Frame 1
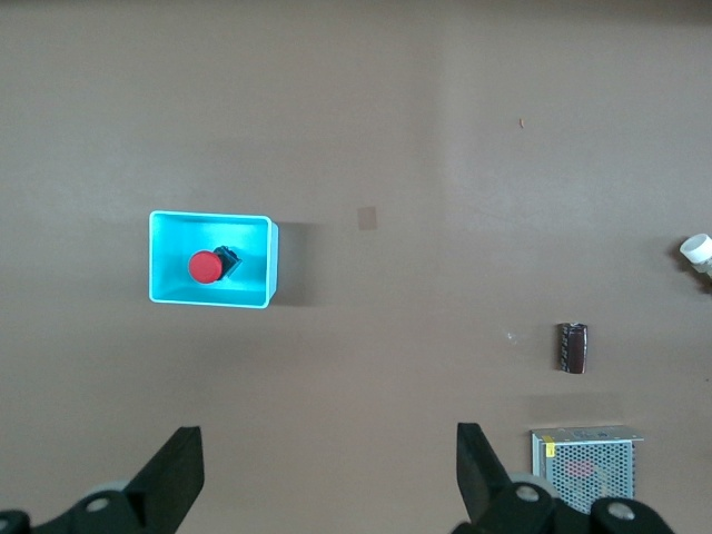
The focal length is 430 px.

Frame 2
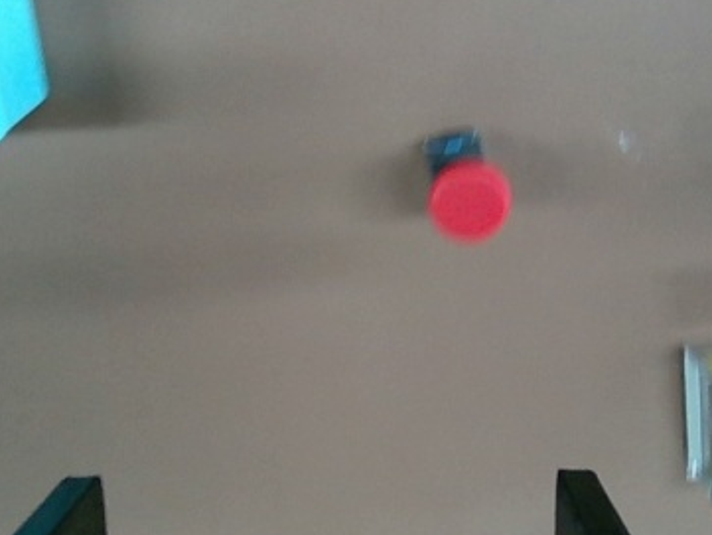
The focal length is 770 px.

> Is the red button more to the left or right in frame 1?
left
